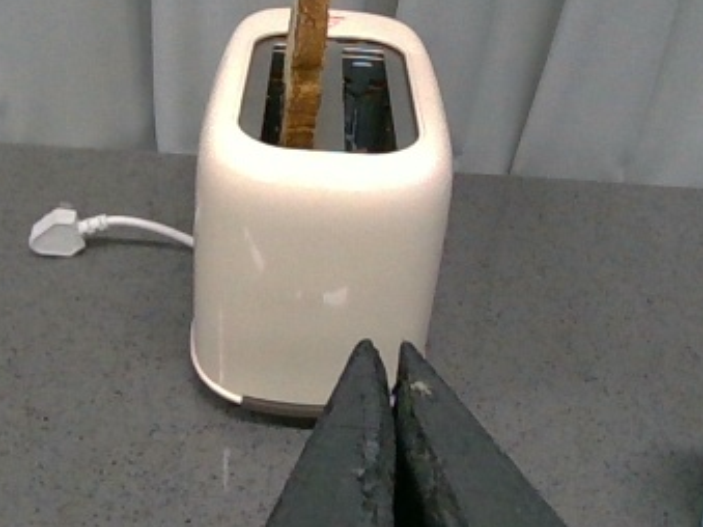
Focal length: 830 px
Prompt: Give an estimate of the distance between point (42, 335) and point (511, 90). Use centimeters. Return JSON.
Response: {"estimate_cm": 41.1}

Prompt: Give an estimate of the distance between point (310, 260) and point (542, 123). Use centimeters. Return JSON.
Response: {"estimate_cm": 35.8}

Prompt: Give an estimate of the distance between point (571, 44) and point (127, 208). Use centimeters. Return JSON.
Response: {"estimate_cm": 36.1}

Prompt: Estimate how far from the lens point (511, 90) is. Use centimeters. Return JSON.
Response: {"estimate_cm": 67.9}

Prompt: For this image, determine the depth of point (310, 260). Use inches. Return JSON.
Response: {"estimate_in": 15.5}

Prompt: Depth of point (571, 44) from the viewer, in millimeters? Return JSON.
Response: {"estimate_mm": 636}

